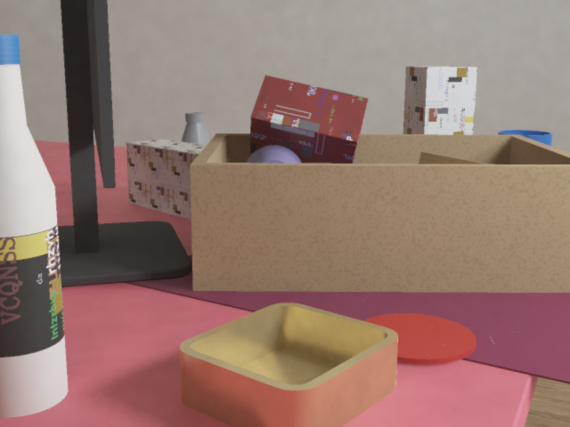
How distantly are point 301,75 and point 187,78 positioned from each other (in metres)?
0.610

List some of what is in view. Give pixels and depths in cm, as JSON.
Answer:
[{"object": "monitor", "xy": [118, 241], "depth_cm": 81.8}, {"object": "coaster", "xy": [427, 338], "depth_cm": 56.1}]

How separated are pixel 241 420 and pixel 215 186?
0.274 metres

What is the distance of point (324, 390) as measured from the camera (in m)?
0.418

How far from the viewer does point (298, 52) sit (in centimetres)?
385.6

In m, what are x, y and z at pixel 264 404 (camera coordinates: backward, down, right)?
(-0.418, 0.110, -0.012)

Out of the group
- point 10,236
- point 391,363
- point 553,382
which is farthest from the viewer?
point 553,382

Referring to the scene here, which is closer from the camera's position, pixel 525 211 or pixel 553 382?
pixel 525 211

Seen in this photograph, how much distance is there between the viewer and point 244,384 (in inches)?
16.77

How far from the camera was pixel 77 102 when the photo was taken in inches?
28.93

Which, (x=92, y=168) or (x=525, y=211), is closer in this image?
(x=525, y=211)

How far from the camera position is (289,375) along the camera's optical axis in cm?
50.1

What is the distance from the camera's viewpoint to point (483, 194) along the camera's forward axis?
0.662 meters

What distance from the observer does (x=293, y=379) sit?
19.52 inches

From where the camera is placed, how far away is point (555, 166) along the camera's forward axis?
2.153 feet

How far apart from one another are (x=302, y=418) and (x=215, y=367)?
0.063 metres

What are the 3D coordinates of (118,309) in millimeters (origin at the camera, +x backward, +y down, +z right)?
(-638, 84, -147)

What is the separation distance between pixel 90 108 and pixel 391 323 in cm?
37.8
